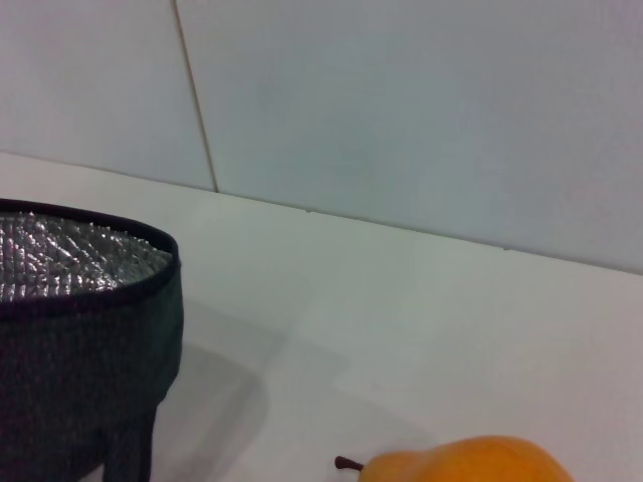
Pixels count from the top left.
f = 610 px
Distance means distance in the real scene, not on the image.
point (239, 30) to point (624, 158) dist: 0.20 m
distance camera to point (624, 158): 0.28 m
depth reading for point (355, 385): 0.26 m
